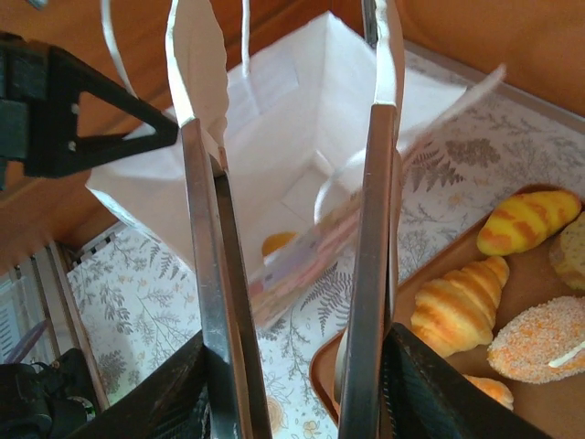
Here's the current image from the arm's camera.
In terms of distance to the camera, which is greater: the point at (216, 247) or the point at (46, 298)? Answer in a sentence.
Comparing the point at (216, 247) with the point at (46, 298), the object at greater depth is the point at (46, 298).
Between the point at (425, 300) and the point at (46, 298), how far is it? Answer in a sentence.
The distance from the point at (46, 298) to the point at (425, 300) is 56.4 centimetres.
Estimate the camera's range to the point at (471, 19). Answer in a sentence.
The point at (471, 19) lies at roughly 55.2 centimetres from the camera.
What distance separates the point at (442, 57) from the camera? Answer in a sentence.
The scene depth at the point at (442, 57) is 61.6 centimetres.
